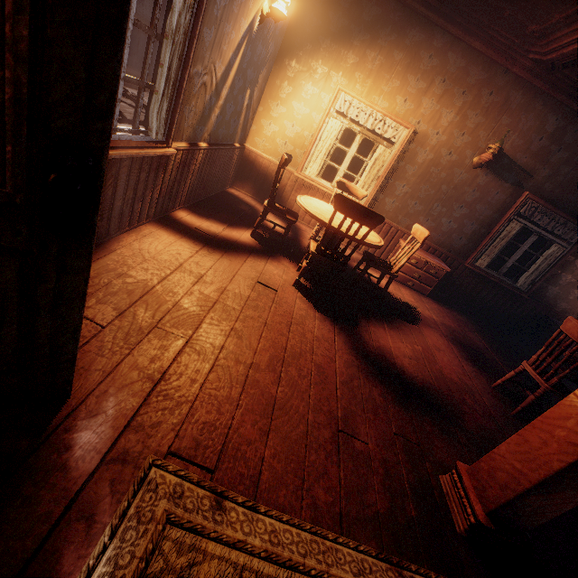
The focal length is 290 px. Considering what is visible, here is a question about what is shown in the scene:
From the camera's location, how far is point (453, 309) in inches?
236

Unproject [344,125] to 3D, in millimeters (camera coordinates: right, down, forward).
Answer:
(1016, -2998, 5285)

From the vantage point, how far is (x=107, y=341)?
1783 mm

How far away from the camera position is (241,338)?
2359mm

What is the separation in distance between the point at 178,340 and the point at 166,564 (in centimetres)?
120

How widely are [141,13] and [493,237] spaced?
4246 cm

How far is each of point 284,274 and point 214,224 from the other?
1219 mm

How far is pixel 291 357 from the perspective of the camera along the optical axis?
8.02 ft

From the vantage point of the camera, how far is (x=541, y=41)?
159 inches

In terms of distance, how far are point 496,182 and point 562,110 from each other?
134 centimetres

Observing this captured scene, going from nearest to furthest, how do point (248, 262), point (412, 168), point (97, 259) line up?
point (97, 259)
point (248, 262)
point (412, 168)

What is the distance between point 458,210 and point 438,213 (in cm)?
36

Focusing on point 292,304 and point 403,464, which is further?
point 292,304

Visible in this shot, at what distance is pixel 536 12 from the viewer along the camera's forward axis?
3592 millimetres

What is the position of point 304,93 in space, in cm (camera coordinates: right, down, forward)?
(28, -348, 514)

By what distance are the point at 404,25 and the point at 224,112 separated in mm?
3304

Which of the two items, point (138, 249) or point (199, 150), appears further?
point (199, 150)

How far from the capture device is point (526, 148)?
5.11 m

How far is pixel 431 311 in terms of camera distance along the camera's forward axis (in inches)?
205

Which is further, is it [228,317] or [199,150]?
[199,150]

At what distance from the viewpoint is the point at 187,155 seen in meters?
3.37

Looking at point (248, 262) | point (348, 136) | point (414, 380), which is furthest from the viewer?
point (348, 136)

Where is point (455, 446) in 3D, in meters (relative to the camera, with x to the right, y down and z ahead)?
(1.42, 1.34, 2.46)
